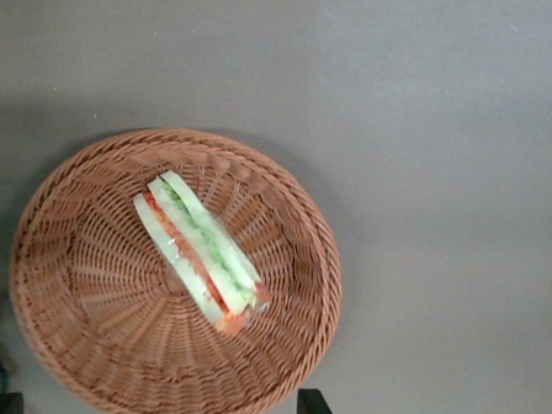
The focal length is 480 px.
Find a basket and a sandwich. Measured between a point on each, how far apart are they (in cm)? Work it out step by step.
Basket: at (78, 277), depth ≈ 46.5 cm
Sandwich: at (200, 253), depth ≈ 36.9 cm
Gap across the image ≈ 12.9 cm
Depth gap = 46.5 − 36.9 = 9.6 cm
Total distance = √(gap across the image² + depth gap²) = √(12.9² + 9.6²) = 16.1 cm
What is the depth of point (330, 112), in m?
0.426
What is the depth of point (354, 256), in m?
0.464
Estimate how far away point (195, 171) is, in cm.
43.2
